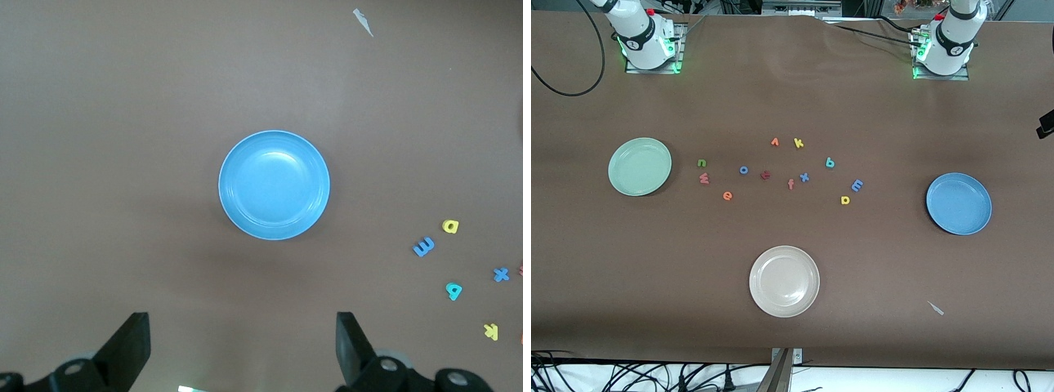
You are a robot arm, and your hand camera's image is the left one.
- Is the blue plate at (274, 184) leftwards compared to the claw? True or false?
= False
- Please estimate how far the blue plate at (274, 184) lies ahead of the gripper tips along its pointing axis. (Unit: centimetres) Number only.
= 42.1
